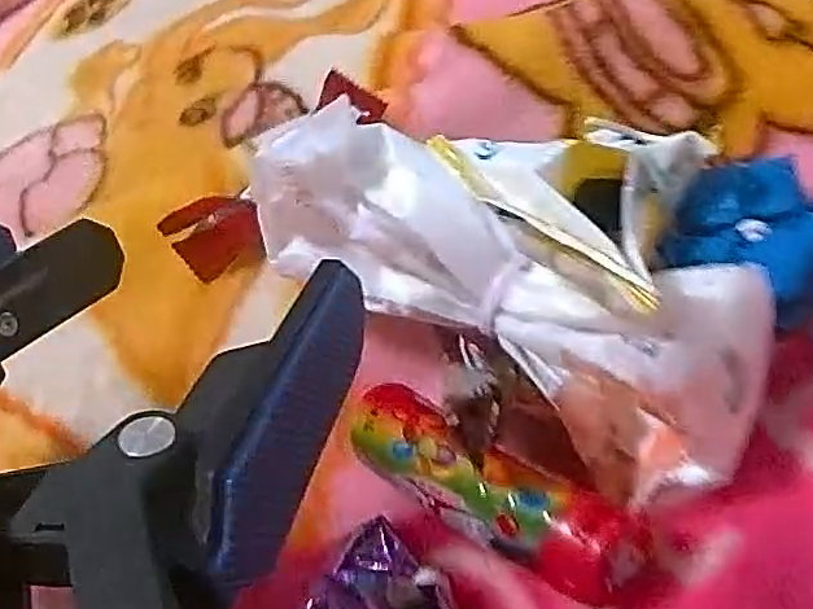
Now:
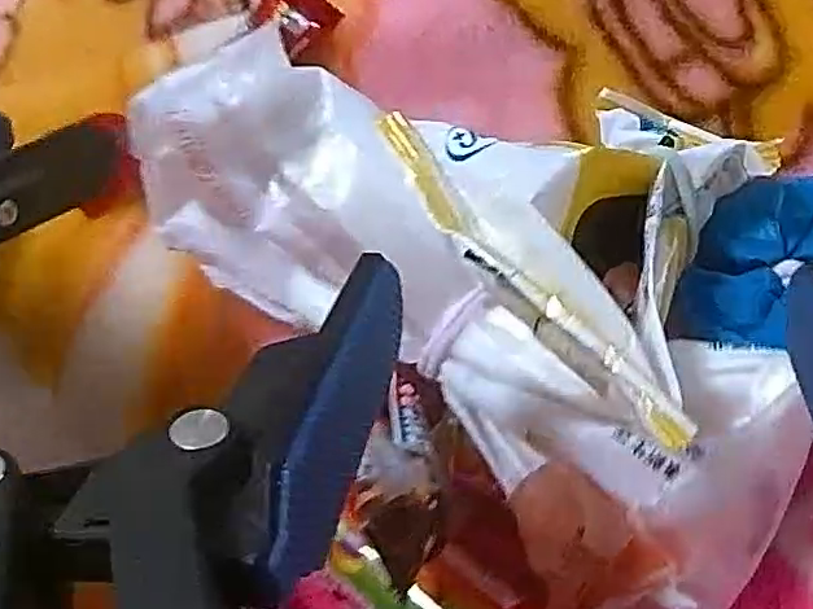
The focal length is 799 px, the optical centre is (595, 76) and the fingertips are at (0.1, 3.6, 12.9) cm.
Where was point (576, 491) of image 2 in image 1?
[604, 392]
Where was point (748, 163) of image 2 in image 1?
[700, 149]
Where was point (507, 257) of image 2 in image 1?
[525, 211]
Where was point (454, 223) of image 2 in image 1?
[489, 196]
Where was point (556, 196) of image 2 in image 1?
[552, 173]
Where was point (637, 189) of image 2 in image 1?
[615, 173]
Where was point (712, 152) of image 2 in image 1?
[669, 143]
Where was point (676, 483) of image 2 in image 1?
[665, 361]
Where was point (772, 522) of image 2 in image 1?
[748, 393]
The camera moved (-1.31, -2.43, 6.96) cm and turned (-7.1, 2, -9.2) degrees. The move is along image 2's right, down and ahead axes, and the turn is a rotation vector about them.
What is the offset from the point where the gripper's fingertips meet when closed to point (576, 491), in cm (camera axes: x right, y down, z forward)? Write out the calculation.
Match in image 1: (604, 392)
Lens distortion: too large to triangulate
Estimated depth ≈ 13.4 cm
Right of the camera ≈ -0.4 cm
Down from the camera ≈ 7.7 cm
From the fingertips = (right, down, depth) − fingertips = (-0.4, 7.7, 13.4) − (0.1, 3.6, 12.9) = (-0.5, 4.1, 0.5) cm
Between the fingers? no
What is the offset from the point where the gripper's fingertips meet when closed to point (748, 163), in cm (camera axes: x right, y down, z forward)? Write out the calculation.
Match in image 1: (700, 149)
Lens distortion: small
With the camera's turn undone = (700, 149) rotated by (7.1, -2, 9.2) degrees = (666, 64)
Shift in y = 64 − 163 = -99 px
Pixels from centre = 64 − 76 = -12 px
Depth = (focal length × move down − pixels from centre × move ahead) / shift = (799 × (-2.43) − (-12) × 6.96) / (-99) = (-1941.57 − (-83.52)) / (-99) = -1858.05 / (-99) = 18.8 cm
Right of the camera = (x − centre x) × depth / focal length = (748 − 595) × 18.8 / 799 = 3.6 cm
Down from the camera = (y − centre y) × depth / focal length = (163 − 76) × 18.8 / 799 = 2.0 cm
From the fingertips = (right, down, depth) − fingertips = (3.6, 2.0, 18.8) − (0.1, 3.6, 12.9) = (3.5, -1.6, 5.9) cm
Between the fingers? no
